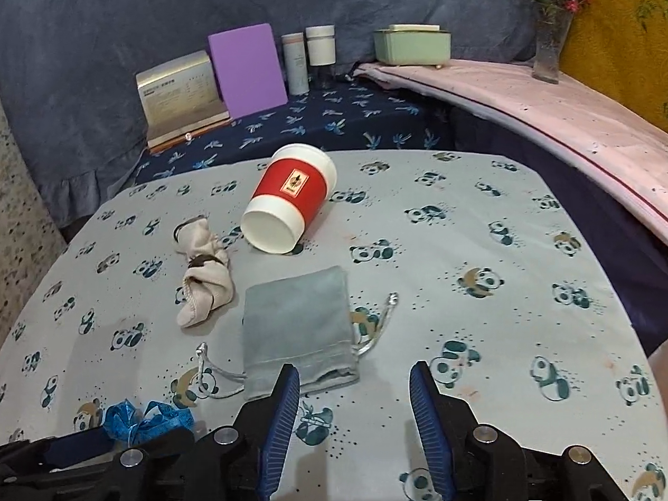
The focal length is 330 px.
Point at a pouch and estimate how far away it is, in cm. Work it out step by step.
Pixel: (300, 334)
Opposite edges: (242, 343), (353, 324)
Apparent size = √((353 - 242)² + (343 - 324)²) = 113 px
Real size ≈ 7.7 cm
Depth = focal length × real size / apparent size = 330 × 7.7 / 113 = 22.5 cm
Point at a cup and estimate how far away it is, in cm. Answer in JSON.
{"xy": [289, 197], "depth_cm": 25.0}
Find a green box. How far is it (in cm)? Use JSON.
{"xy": [411, 44], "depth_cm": 65.9}
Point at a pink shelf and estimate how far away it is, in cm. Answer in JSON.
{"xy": [590, 117], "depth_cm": 48.4}
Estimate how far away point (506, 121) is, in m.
0.44
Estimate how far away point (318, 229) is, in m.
0.29
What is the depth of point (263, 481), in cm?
6.3
